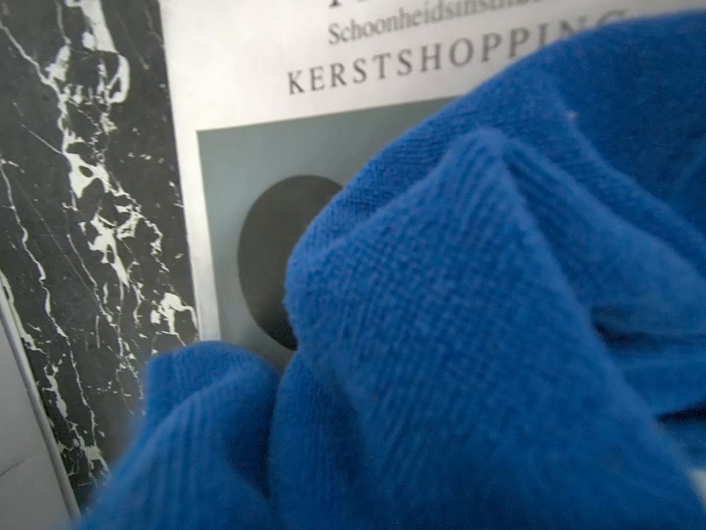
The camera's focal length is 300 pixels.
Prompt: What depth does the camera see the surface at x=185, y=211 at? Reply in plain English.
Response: The depth of the surface at x=185, y=211 is 14.4 cm.

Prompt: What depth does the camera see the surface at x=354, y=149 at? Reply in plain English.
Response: The depth of the surface at x=354, y=149 is 9.9 cm.

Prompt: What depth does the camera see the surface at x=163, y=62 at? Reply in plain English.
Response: The depth of the surface at x=163, y=62 is 13.2 cm.

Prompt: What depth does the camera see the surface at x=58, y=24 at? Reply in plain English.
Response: The depth of the surface at x=58, y=24 is 15.0 cm.

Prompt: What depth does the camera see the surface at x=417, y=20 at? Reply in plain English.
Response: The depth of the surface at x=417, y=20 is 8.5 cm.

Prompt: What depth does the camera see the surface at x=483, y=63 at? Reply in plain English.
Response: The depth of the surface at x=483, y=63 is 8.0 cm.

